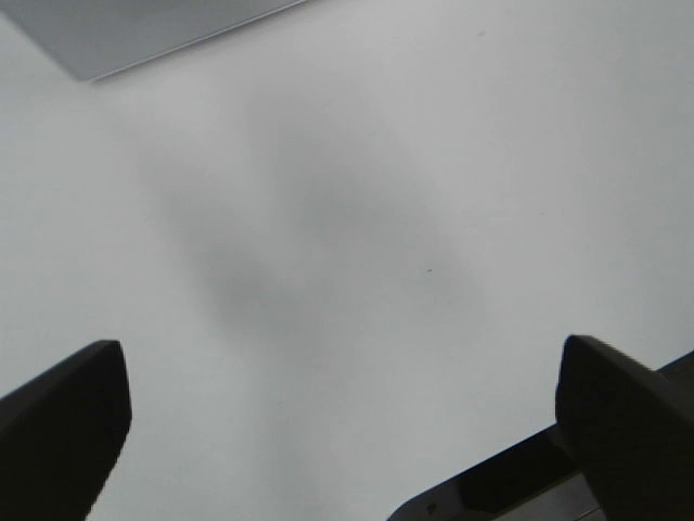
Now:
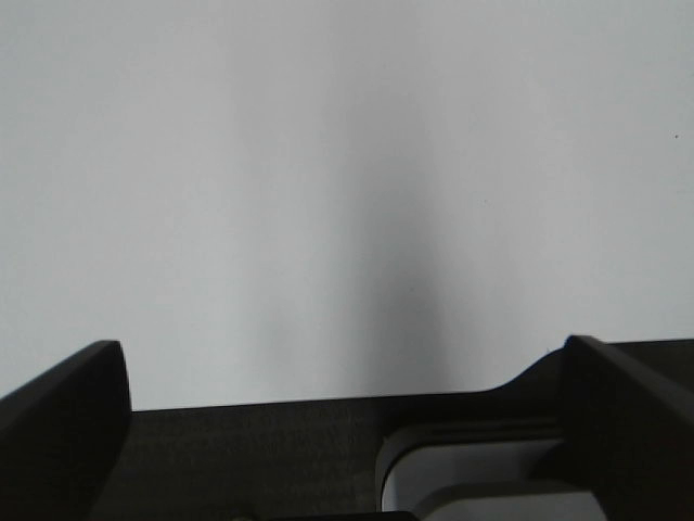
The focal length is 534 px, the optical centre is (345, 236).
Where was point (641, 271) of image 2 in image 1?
[431, 435]
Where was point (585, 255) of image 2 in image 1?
[377, 443]
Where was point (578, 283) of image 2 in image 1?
[381, 472]
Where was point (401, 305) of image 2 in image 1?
out of view
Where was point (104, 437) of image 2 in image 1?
on the gripper
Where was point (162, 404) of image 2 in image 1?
out of view
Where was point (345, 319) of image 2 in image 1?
out of view
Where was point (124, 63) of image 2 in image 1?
out of view
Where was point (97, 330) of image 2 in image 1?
out of view
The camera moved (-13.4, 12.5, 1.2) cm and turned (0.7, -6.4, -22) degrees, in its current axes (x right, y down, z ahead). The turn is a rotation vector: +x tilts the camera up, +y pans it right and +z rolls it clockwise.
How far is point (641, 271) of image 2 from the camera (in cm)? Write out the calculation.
Match in image 1: (431, 435)
Lens distortion: small
Without the rotation = (431, 435) rotated by (-0.7, 6.4, 22) degrees = (408, 475)
Shift in x = 408 - 641 = -233 px
Pixels from centre = 408 - 345 = 63 px
Depth = (focal length × move right - pixels from centre × move ahead) / shift = (534 × (-13.4) - 63 × 1.2) / (-233) = (-7155.6 - 75.6) / (-233) = -7231.2 / (-233) = 31.0 cm
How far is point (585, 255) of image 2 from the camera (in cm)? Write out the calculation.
Match in image 1: (377, 443)
Lens distortion: small
Without the rotation = (377, 443) rotated by (-0.7, 6.4, 22) degrees = (354, 460)
Shift in x = 354 - 585 = -231 px
Pixels from centre = 354 - 345 = 9 px
Depth = (focal length × move right - pixels from centre × move ahead) / shift = (534 × (-13.4) - 9 × 1.2) / (-231) = (-7155.6 - 10.8) / (-231) = -7166.4 / (-231) = 31.0 cm
